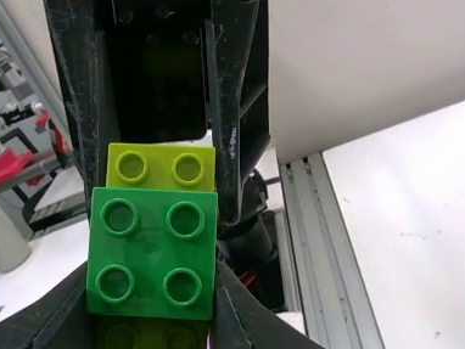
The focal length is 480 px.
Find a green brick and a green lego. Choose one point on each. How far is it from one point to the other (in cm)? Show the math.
Green brick: pixel (152, 237), depth: about 12.2 cm
Green lego: pixel (128, 339), depth: about 12.8 cm
Difference in the image plane: about 2.9 cm
Depth difference = 12.8 - 12.2 = 0.6 cm
Straight-line distance = sqrt(difference in the image plane^2 + depth difference^2) = sqrt(2.9^2 + 0.6^2) = 3.0 cm
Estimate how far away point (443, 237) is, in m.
0.500
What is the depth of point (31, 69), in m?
0.755
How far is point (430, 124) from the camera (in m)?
0.688
